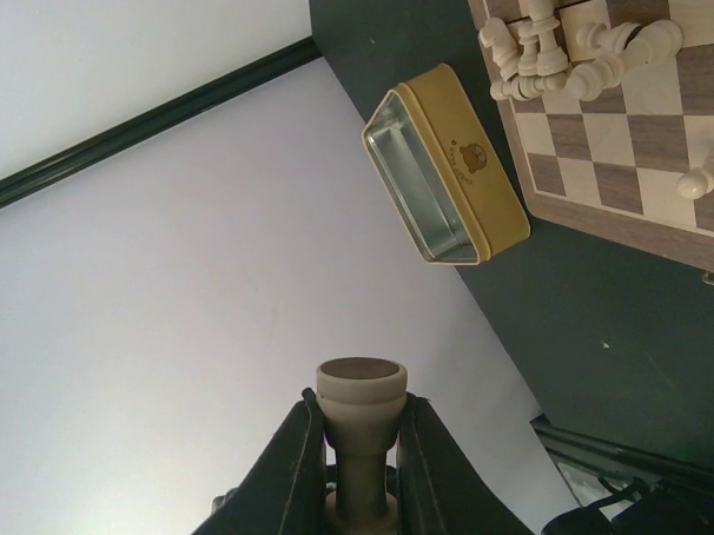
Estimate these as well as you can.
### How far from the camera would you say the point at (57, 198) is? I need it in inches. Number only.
30

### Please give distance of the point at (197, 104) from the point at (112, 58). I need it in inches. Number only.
6

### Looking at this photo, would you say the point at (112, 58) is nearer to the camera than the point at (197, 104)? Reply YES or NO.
YES

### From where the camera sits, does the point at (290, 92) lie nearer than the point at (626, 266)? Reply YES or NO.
NO

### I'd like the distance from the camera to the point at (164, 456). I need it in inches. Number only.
27

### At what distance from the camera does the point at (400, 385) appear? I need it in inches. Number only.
3

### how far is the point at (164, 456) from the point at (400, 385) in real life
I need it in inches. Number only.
28

